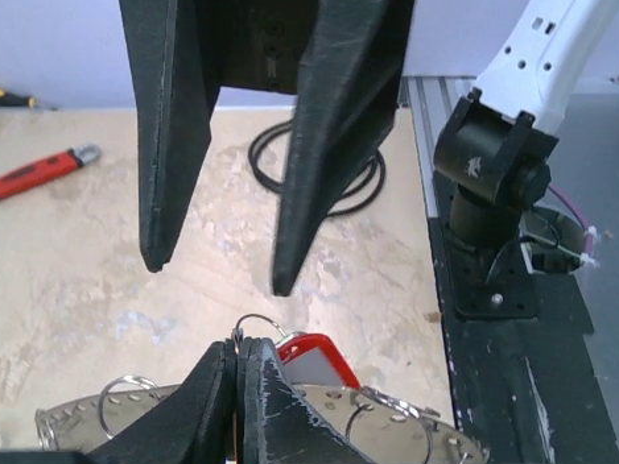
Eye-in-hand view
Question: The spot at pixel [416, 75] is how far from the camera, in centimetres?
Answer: 78.7

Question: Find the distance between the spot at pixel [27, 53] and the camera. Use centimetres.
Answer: 76.7

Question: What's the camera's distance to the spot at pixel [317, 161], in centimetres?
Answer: 13.9

